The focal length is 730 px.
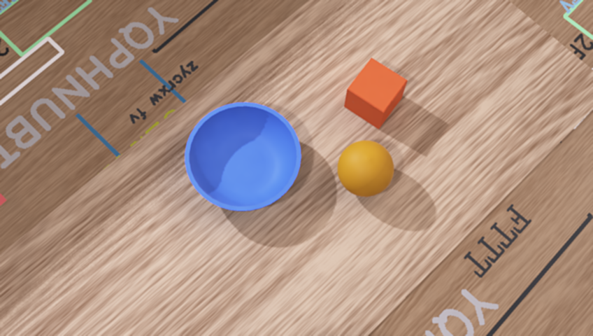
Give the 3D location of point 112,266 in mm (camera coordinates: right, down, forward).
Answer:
(-128, 68, 505)

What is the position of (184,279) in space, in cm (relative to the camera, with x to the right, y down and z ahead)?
(-7.7, 7.7, 50.3)

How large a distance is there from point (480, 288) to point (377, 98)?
151 mm

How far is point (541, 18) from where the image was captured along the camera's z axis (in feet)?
1.898

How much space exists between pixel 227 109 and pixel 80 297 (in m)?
0.165

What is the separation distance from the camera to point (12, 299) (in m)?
0.497

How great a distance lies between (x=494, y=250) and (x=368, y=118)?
130 mm

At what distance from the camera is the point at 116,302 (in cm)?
49.7

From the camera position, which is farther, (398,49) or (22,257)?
(398,49)

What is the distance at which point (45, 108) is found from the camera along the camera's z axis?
0.547m

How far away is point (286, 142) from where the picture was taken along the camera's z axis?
0.523m

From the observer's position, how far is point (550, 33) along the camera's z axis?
1.883ft

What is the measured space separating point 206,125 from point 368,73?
12.3cm

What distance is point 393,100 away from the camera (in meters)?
0.520

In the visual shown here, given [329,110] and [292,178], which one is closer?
[292,178]

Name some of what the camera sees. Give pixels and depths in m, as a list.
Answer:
- bowl [243,156]: 0.530 m
- ball [365,168]: 0.491 m
- cube [375,93]: 0.518 m

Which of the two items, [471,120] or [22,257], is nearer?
[22,257]

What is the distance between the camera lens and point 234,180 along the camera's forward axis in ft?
1.719
